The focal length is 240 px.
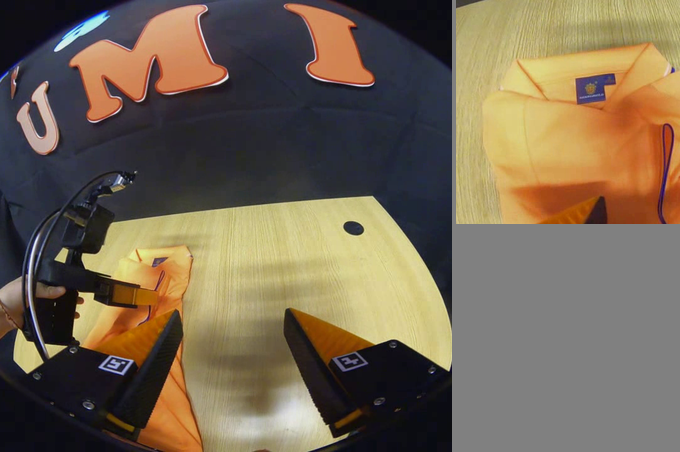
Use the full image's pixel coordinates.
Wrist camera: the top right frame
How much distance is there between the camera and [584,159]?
0.629ft

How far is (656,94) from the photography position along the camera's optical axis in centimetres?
19.9

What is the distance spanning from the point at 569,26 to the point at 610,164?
189mm

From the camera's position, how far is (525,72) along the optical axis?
24.4cm

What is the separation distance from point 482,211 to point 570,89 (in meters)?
0.164

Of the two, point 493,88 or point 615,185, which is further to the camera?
point 493,88

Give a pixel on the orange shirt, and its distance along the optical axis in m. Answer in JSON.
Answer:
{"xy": [588, 146], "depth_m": 0.194}

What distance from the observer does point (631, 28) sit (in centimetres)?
25.0

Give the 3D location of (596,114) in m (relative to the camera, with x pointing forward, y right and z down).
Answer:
(0.203, 0.024, 0.003)

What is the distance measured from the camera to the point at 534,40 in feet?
0.880

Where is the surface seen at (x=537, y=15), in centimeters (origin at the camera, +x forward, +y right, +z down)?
(29.1, -5.1, -14.3)

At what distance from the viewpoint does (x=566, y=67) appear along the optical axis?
0.236 meters

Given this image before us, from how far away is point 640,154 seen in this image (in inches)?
7.24

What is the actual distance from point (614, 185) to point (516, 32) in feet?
0.760

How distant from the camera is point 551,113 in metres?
0.212

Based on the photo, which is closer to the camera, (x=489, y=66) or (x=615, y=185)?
(x=615, y=185)
